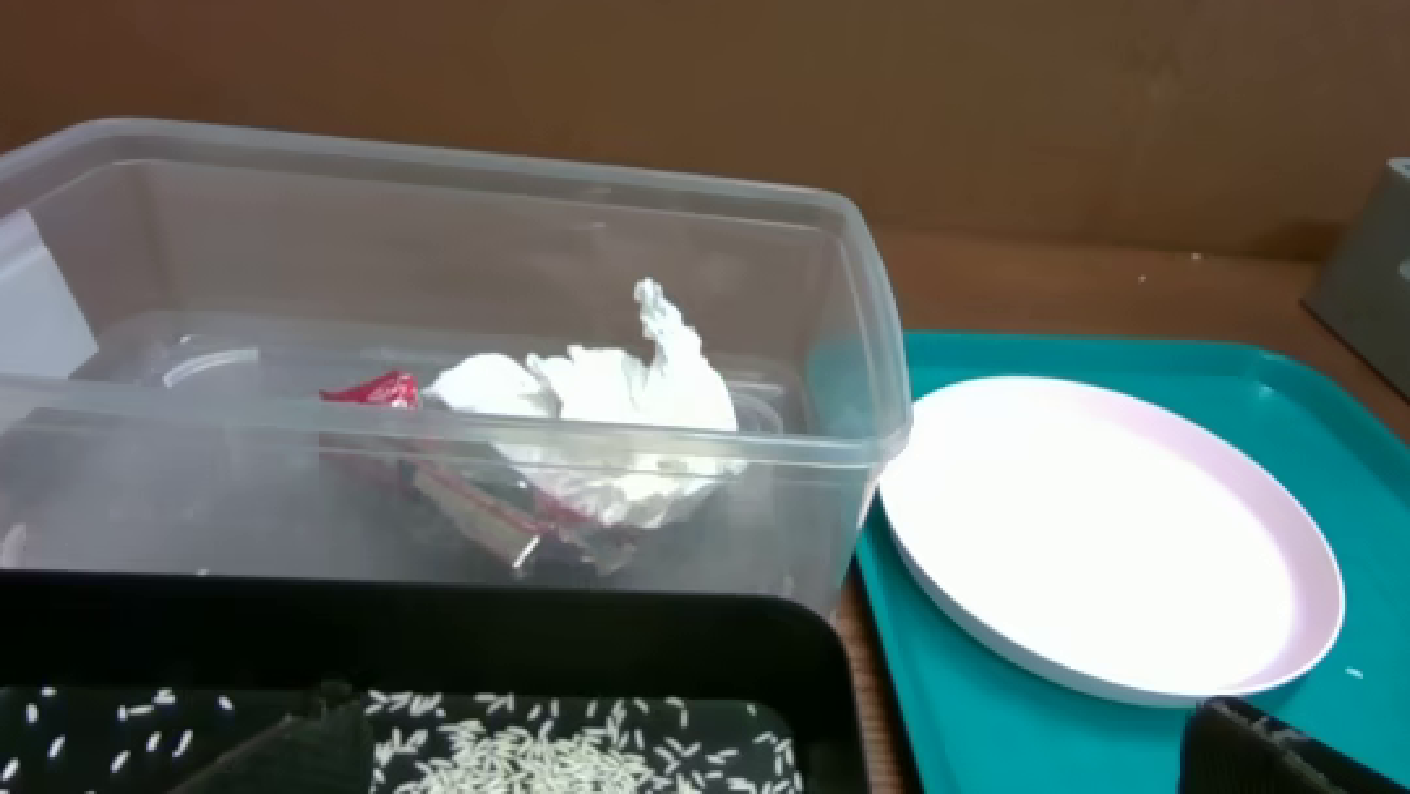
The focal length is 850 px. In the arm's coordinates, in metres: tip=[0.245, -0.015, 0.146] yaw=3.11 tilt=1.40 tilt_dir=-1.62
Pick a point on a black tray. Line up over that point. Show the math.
Black tray: pixel (95, 635)
Where the gripper would land: below the image
Error right in the image: about -0.181 m
Error up in the image: about 0.103 m
Image right, in the arm's axes = (cos(yaw), sin(yaw)) = (cos(3.11), sin(3.11)) = (-1.000, 0.032)
Image up, in the arm's axes = (-sin(yaw), cos(yaw)) = (-0.032, -1.000)
Move = error right * image right + error up * image up = -0.181 * (-1.000, 0.032) + 0.103 * (-0.032, -1.000) = (0.178, -0.109) m
Target = tip + move = (0.245, -0.015) + (0.178, -0.109) = (0.423, -0.124) m
Distance to move = sqrt(0.178^2 + (-0.109)^2) = 0.209 m
Lined up to begin with (within 0.02 m)? 0.209 >= 0.02, so no
